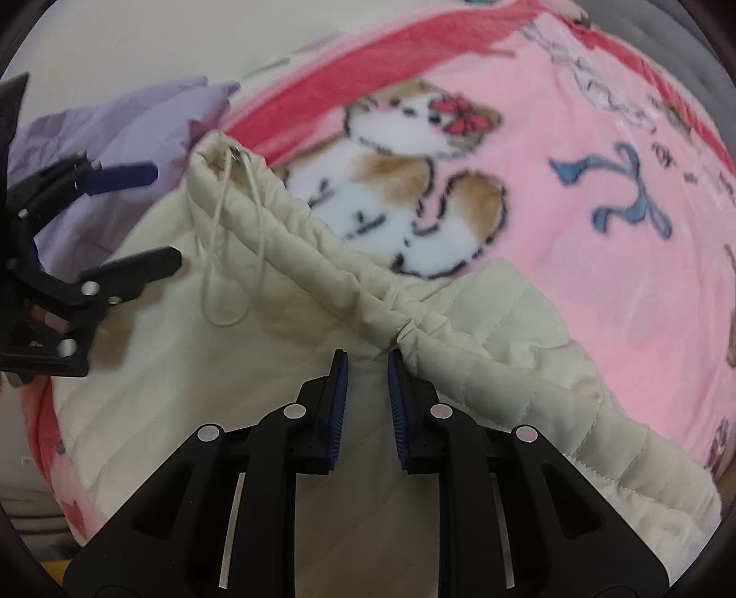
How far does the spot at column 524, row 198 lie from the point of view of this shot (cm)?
The spot at column 524, row 198 sits about 18.2 centimetres away.
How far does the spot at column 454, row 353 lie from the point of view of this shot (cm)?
The spot at column 454, row 353 sits about 10.3 centimetres away.
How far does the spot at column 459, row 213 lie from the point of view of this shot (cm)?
The spot at column 459, row 213 sits about 18.1 centimetres away.
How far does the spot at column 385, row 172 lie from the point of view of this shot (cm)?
The spot at column 385, row 172 sits about 19.8 centimetres away.
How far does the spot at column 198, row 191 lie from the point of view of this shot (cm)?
The spot at column 198, row 191 sits about 11.5 centimetres away.
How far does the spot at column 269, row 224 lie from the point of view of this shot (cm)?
The spot at column 269, row 224 sits about 12.0 centimetres away.
